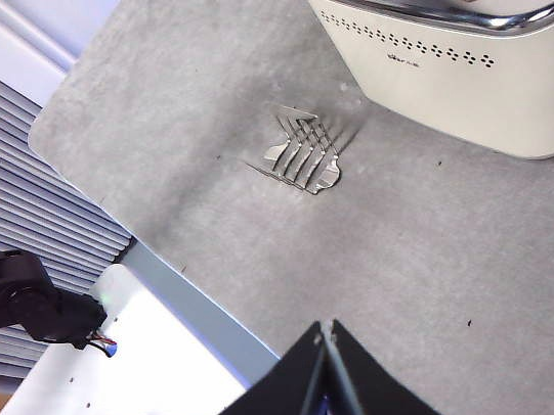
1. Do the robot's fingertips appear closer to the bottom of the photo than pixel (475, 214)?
Yes.
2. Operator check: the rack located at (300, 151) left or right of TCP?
The rack located at (300, 151)? left.
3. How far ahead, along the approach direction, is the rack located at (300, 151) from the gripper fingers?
Still 446 millimeters.
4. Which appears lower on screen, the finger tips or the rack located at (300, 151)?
In the shot, the finger tips appear lower than the rack located at (300, 151).
